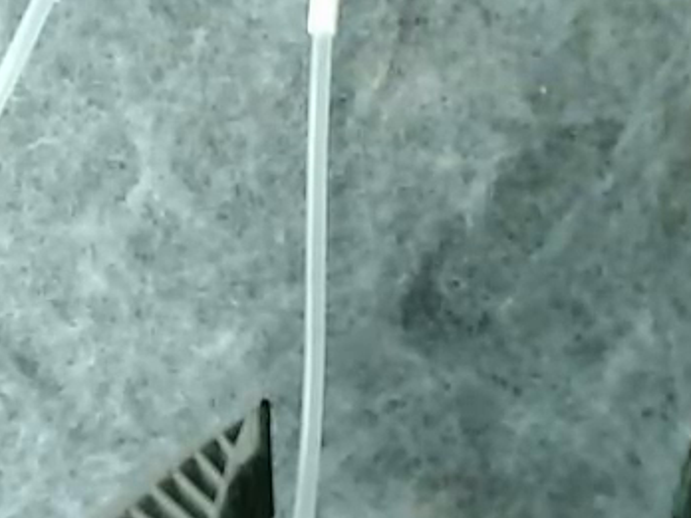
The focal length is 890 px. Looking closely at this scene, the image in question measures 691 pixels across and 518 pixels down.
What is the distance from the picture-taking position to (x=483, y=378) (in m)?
0.127

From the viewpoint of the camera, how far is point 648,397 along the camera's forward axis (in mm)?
123

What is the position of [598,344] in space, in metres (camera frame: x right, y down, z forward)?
(0.036, 0.012, 0.125)

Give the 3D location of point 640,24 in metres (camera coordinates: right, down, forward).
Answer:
(0.041, -0.033, 0.128)

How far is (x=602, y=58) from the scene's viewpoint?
5.07 inches

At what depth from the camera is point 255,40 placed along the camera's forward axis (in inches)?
5.44

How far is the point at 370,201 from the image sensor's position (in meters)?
0.132

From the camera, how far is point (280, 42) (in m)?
0.137

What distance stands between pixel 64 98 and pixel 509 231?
0.071m

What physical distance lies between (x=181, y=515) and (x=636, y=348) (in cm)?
6.6

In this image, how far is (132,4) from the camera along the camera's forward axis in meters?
0.142

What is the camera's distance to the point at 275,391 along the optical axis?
5.21 inches

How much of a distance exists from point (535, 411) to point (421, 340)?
0.019 meters

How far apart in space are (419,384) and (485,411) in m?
0.010

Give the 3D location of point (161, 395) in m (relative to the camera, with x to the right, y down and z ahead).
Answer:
(-0.028, 0.021, 0.136)

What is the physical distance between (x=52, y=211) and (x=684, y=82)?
0.095 meters

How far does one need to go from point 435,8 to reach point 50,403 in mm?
83

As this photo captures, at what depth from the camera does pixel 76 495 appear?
137mm
